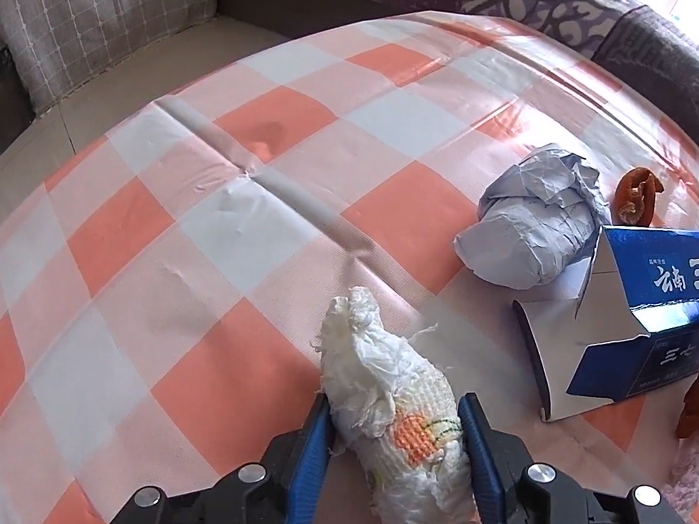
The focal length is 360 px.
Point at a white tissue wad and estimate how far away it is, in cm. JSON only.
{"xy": [392, 405], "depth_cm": 10.1}
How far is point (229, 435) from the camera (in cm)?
11.5
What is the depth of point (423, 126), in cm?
19.3
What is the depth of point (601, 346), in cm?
12.3
